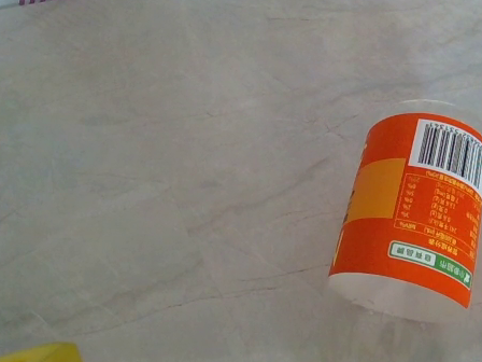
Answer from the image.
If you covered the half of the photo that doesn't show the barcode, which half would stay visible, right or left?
right
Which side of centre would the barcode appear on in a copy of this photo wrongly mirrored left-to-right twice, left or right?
right
